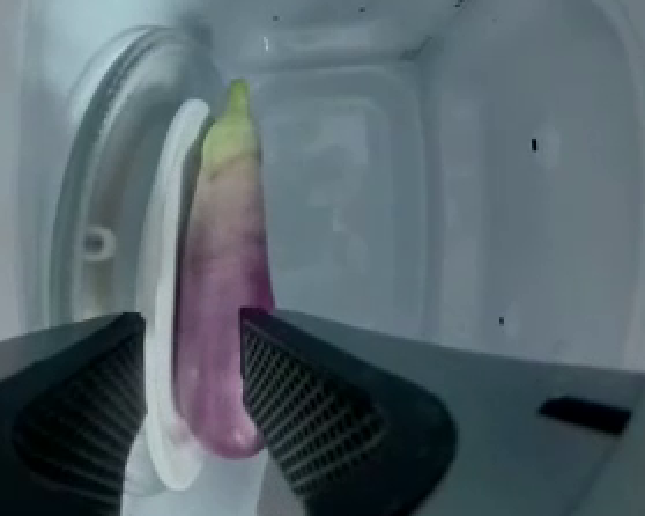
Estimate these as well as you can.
Camera-to-pixel (x=352, y=15) range in centimetres? Number only. 21.9
Is pixel (x=359, y=188) in excess of 13 cm from the lens? yes
Looking at this photo, what's the depth of pixel (x=421, y=17) in centimetres? Number only. 21.5
For this image, determine the depth of pixel (x=135, y=68). (Unit: centimetres) Number only. 10.1
I want to know how far pixel (x=468, y=308) is from the camera. (Unit: centimetres) Number only. 28.4
Compute the depth of pixel (x=440, y=93) in camera coordinates. (Unit: centimetres) Number only. 26.5
How much distance separates the camera from pixel (x=414, y=38) in centimetres? Number only. 24.8
